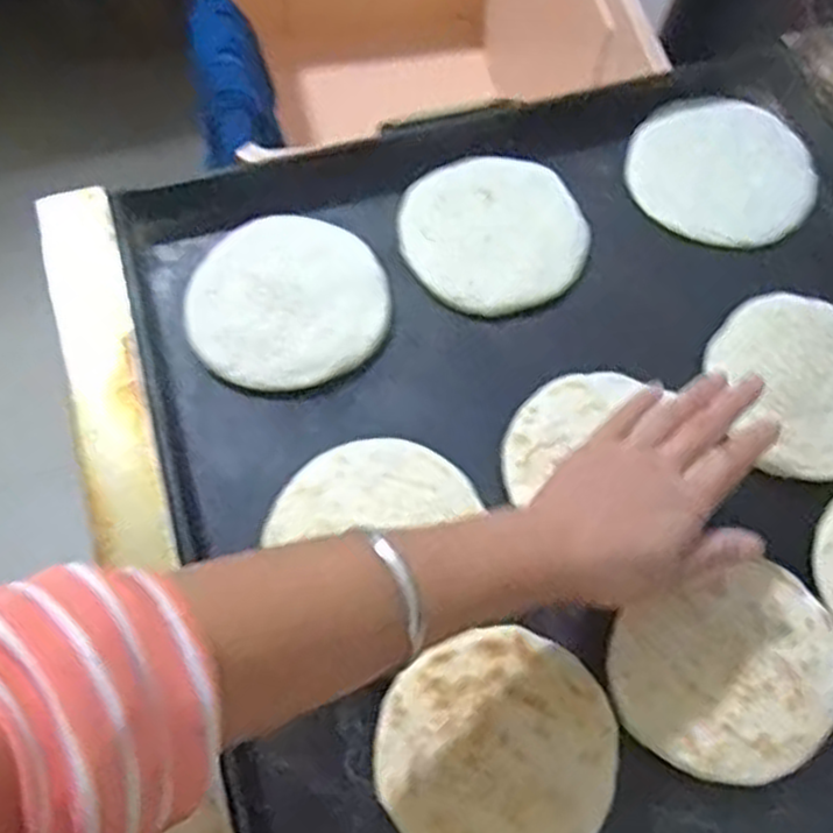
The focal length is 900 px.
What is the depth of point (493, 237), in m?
0.61
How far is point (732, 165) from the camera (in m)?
0.65
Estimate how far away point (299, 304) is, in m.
0.59
